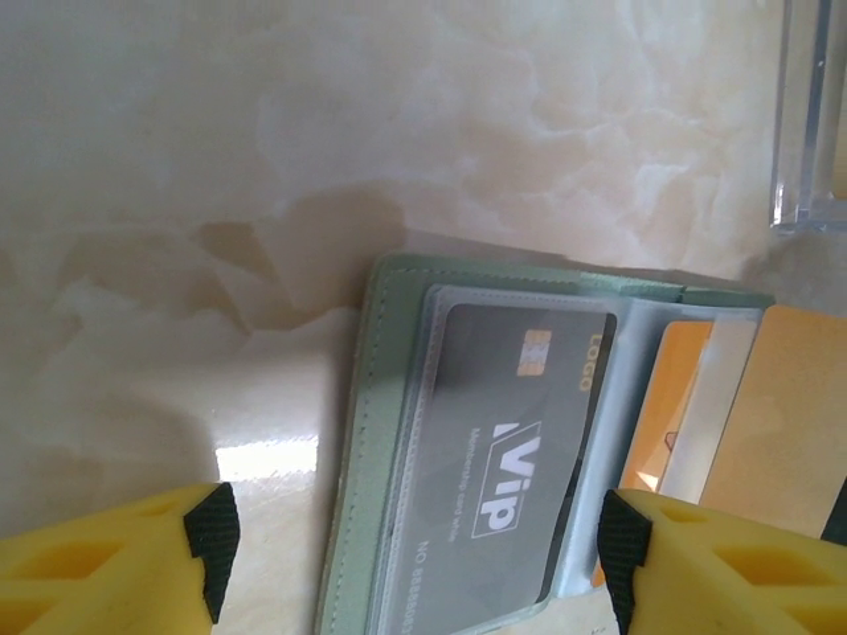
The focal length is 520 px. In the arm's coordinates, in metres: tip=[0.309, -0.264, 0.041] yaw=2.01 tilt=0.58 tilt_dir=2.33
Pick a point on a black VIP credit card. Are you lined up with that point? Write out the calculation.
Black VIP credit card: at (523, 438)
Spot straight below the gripper: (372, 465)
Error right in the picture ≈ 0.039 m
Error up in the picture ≈ -0.003 m
Picture right, in the arm's axes = (cos(yaw), sin(yaw)) = (cos(2.01), sin(2.01)) = (-0.425, 0.905)
Picture up, in the arm's axes = (-sin(yaw), cos(yaw)) = (-0.905, -0.425)
Move = error right × picture right + error up × picture up = 0.039 × (-0.425, 0.905) + (-0.003) × (-0.905, -0.425) = (-0.014, 0.037) m
Goal = tip + move = (0.309, -0.264) + (-0.014, 0.037) = (0.295, -0.227) m
Length of the move = √((-0.014)² + 0.037²) = 0.040 m
Lined up (within 0.02 m)? 0.040 ≥ 0.02, so no
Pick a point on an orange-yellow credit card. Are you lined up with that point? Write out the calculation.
Orange-yellow credit card: at (794, 412)
Spot straight below the gripper: (372, 465)
Error right in the picture ≈ 0.136 m
Error up in the picture ≈ -0.013 m (measured parallel to the ground, though from here the point appears above the landing spot)
Picture right, in the arm's axes = (cos(yaw), sin(yaw)) = (cos(2.01), sin(2.01)) = (-0.425, 0.905)
Picture up, in the arm's axes = (-sin(yaw), cos(yaw)) = (-0.905, -0.425)
Move = error right × picture right + error up × picture up = 0.136 × (-0.425, 0.905) + (-0.013) × (-0.905, -0.425) = (-0.046, 0.129) m
Goal = tip + move = (0.309, -0.264) + (-0.046, 0.129) = (0.263, -0.135) m
Length of the move = √((-0.046)² + 0.129²) = 0.137 m
Lined up (within 0.02 m)? 0.137 ≥ 0.02, so no
